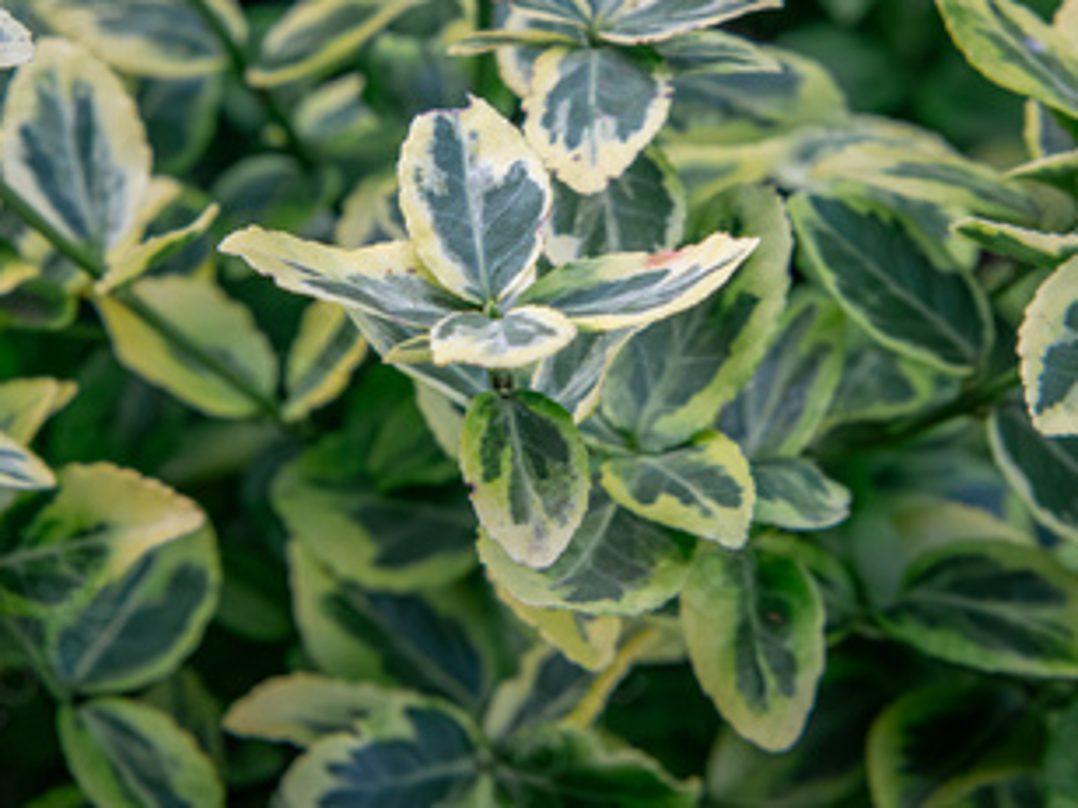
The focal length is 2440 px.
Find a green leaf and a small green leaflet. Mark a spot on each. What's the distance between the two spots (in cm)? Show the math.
Green leaf: at (705, 334), depth ≈ 33.5 cm
Small green leaflet: at (754, 641), depth ≈ 33.3 cm
Offset across the image ≈ 4.2 cm
Depth offset = 33.5 - 33.3 = 0.2 cm
Distance = √(offset across the image² + depth offset²) = √(4.2² + 0.2²) = 4.2 cm
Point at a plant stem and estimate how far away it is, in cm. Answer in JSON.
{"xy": [50, 232], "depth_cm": 35.0}
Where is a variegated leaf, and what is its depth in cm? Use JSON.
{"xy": [348, 274], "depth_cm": 29.8}
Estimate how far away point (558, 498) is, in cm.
29.8
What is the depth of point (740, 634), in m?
0.333
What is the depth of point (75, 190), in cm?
37.2
